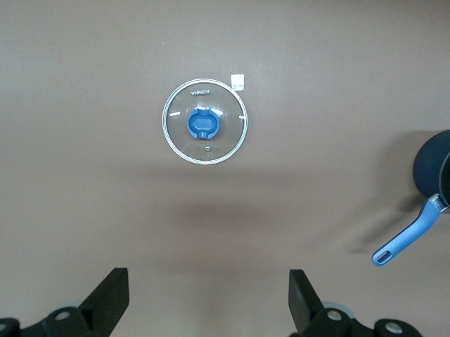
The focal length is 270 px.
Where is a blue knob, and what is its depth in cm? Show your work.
Pixel: (202, 122)
Edge pixels: (186, 122), (219, 125)
Size in pixels = sqrt((219 - 186)^2 + (125 - 122)^2) = 33 px
Physical size ≈ 6.1 cm
Distance from the camera = focal length * physical size / size in pixels = 270 * 6.1 / 33 = 49.9 cm
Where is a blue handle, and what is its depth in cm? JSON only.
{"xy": [430, 212], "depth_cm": 50.8}
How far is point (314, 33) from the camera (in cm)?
52.1
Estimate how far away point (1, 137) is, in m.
0.562
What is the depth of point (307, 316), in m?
0.114
